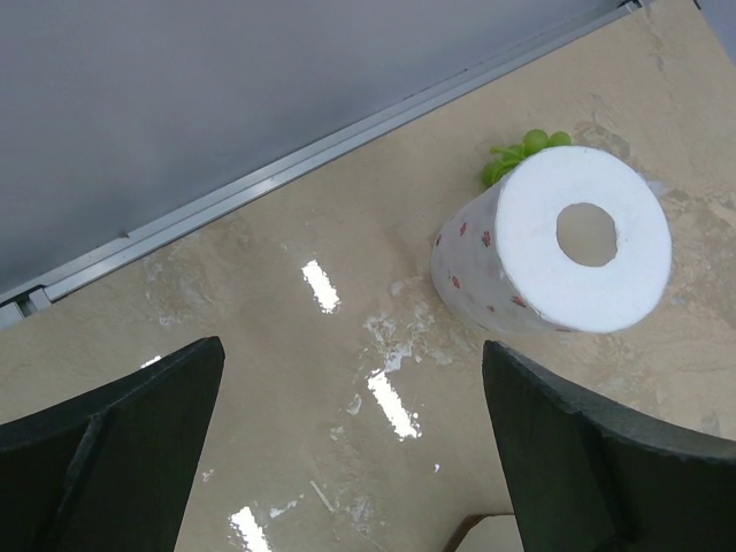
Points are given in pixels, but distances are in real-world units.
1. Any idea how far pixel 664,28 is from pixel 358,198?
35.6 cm
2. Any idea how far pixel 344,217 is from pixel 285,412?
14.7 cm
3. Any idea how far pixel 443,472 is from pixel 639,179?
23.4 cm
